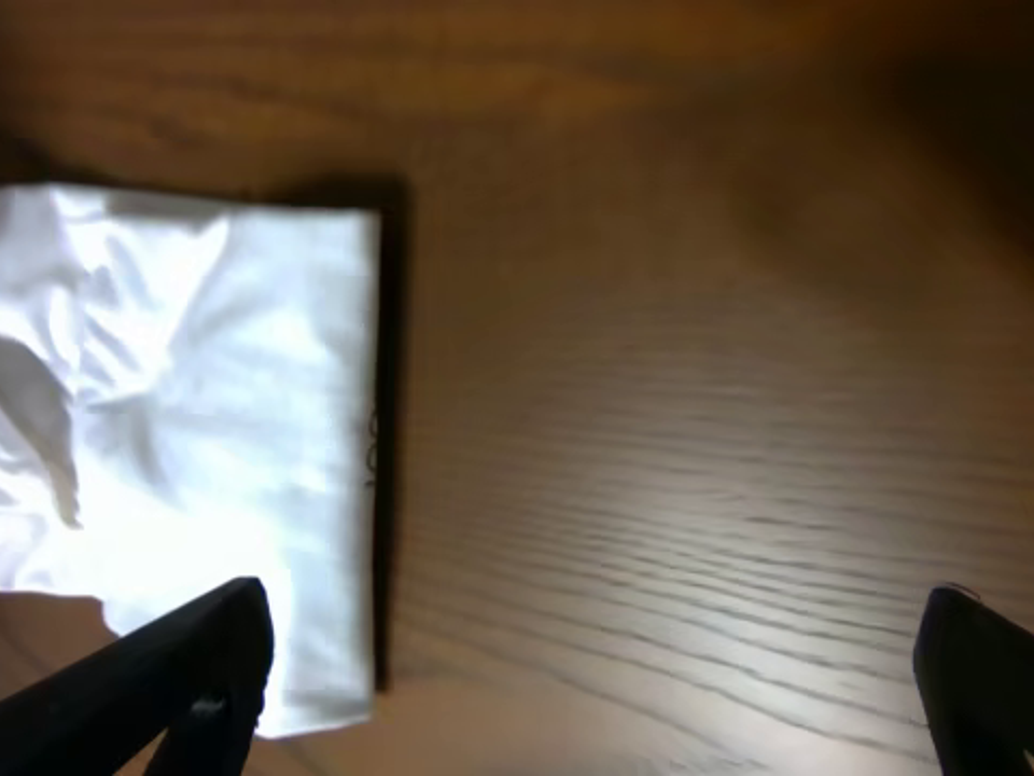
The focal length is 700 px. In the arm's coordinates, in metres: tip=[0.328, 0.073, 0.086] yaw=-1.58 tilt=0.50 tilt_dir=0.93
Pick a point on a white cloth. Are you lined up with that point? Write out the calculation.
White cloth: at (143, 324)
Spot straight below the gripper: (743, 472)
Error right in the picture ≈ -0.206 m
Error up in the picture ≈ 0.034 m
Picture right, in the arm's axes = (cos(yaw), sin(yaw)) = (cos(-1.58), sin(-1.58)) = (-0.009, -1.000)
Picture up, in the arm's axes = (-sin(yaw), cos(yaw)) = (1.000, -0.009)
Move = error right · picture right + error up · picture up = -0.206 · (-0.009, -1.000) + 0.034 · (1.000, -0.009) = (0.036, 0.206) m
Goal = tip + move = (0.328, 0.073) + (0.036, 0.206) = (0.364, 0.279) m
Length of the move = √(0.036² + 0.206²) = 0.209 m
Lined up (within 0.02 m)? 0.209 ≥ 0.02, so no
